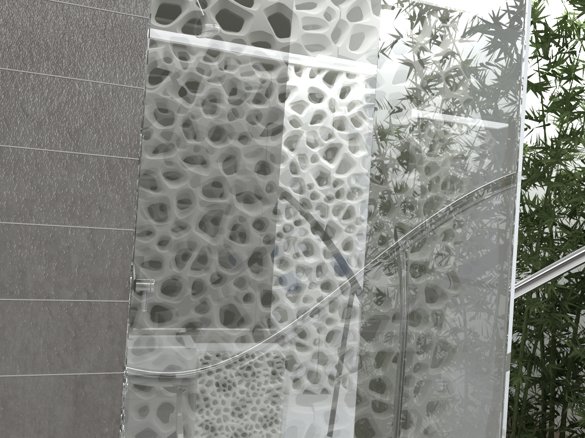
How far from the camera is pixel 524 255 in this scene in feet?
10.8

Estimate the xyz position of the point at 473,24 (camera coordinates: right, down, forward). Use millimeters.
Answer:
(423, -455, 1182)

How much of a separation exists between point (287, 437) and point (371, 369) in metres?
0.23

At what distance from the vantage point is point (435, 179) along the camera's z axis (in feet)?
3.78

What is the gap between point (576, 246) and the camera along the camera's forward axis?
3.34 meters

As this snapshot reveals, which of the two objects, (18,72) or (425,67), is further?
(425,67)

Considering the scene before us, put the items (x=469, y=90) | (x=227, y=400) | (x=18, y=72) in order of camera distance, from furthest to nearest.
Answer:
1. (x=469, y=90)
2. (x=227, y=400)
3. (x=18, y=72)

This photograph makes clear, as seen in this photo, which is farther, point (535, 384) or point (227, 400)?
point (535, 384)

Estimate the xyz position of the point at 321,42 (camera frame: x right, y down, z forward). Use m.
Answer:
(0.06, -0.37, 1.06)

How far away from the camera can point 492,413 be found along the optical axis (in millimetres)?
1206

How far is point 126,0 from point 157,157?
0.29 metres

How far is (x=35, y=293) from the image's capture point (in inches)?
35.3

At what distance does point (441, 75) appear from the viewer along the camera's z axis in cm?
116

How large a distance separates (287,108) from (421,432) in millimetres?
779

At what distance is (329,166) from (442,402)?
60 cm

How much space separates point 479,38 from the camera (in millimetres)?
1187

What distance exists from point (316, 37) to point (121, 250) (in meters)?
0.58

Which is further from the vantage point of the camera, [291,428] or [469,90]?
[469,90]

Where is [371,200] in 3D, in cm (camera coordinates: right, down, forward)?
(17, -4, 110)

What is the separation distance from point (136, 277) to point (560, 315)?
3.26 meters

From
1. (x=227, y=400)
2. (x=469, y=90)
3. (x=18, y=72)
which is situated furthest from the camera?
(x=469, y=90)

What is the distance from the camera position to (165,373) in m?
0.97

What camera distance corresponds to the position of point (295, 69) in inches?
41.2
